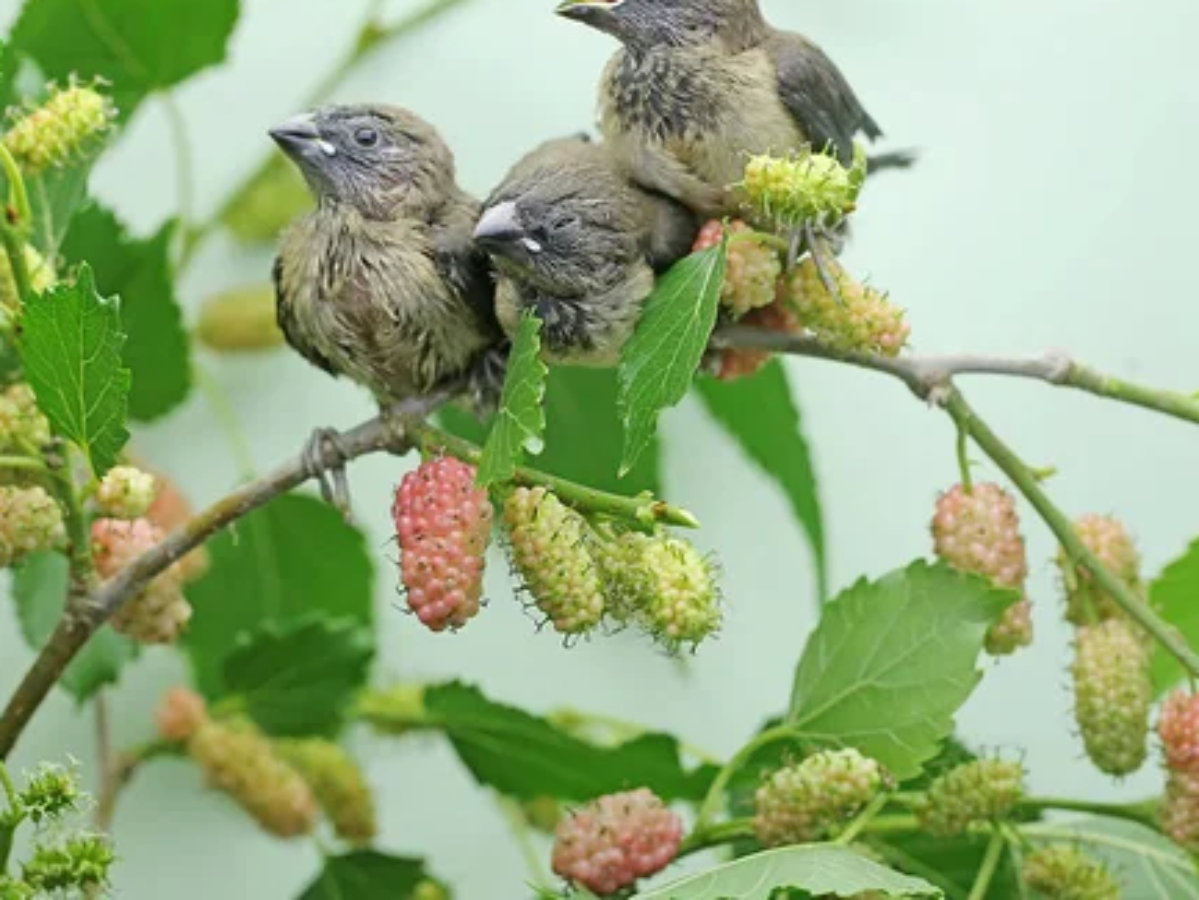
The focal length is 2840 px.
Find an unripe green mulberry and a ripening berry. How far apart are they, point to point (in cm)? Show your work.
Unripe green mulberry: at (1111, 696), depth ≈ 44.1 cm
Ripening berry: at (441, 541), depth ≈ 39.4 cm
Gap in the image plane ≈ 10.7 cm
Depth gap = 44.1 − 39.4 = 4.7 cm
Total distance = √(gap in the image plane² + depth gap²) = √(10.7² + 4.7²) = 11.7 cm
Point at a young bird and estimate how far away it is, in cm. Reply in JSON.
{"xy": [704, 70], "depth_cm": 43.2}
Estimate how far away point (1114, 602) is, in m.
0.456
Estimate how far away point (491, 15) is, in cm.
73.2
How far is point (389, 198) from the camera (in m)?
0.446
